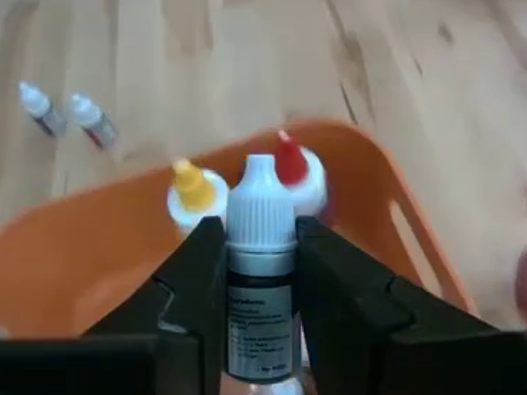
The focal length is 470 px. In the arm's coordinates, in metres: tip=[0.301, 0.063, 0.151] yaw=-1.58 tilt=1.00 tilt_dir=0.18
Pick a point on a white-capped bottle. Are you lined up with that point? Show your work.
White-capped bottle: pixel (258, 268)
Where the gripper would land, going straight down: (269, 243)
Offset right in the image ≈ 0.000 m
Offset up in the image ≈ -0.011 m
Image right, in the arm's axes = (cos(yaw), sin(yaw)) = (cos(-1.58), sin(-1.58)) = (-0.009, -1.000)
Image up, in the arm's axes = (-sin(yaw), cos(yaw)) = (1.000, -0.009)
Move = offset right × image right + offset up × image up = 0.000 × (-0.009, -1.000) + (-0.011) × (1.000, -0.009) = (-0.011, 0.000) m
New position = tip + move = (0.301, 0.063) + (-0.011, 0.000) = (0.290, 0.063) m
Distance to move = √((-0.011)² + 0.000²) = 0.011 m
Lined up (within 0.02 m)? 0.011 < 0.02, so yes
